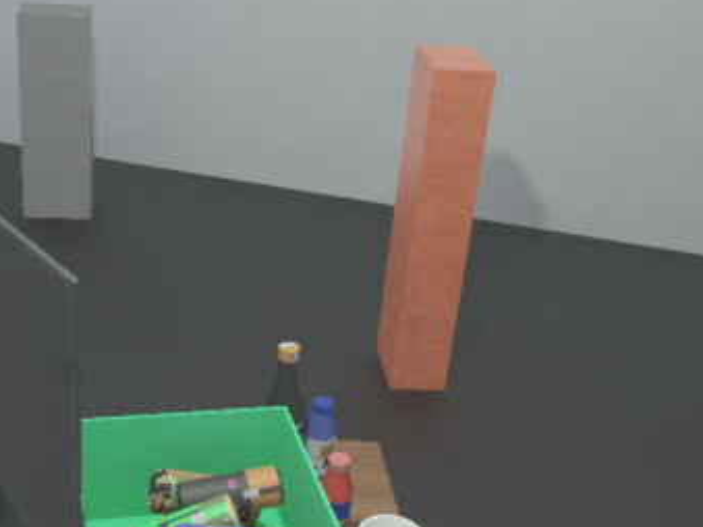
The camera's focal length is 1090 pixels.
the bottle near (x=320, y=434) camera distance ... 1.62 m
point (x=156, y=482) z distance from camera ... 1.41 m
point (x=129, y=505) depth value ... 1.51 m
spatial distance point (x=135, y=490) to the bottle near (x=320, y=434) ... 0.29 m
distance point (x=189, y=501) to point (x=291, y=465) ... 0.18 m
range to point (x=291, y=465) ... 1.49 m
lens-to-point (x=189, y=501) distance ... 1.36 m
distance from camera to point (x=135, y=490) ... 1.51 m
